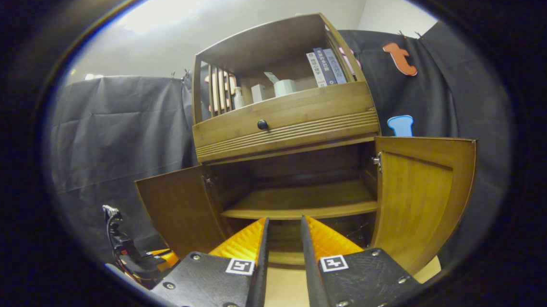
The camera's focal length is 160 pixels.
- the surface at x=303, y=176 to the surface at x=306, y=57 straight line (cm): 17
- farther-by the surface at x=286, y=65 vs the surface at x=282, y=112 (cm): 7
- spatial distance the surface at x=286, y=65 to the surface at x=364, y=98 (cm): 13
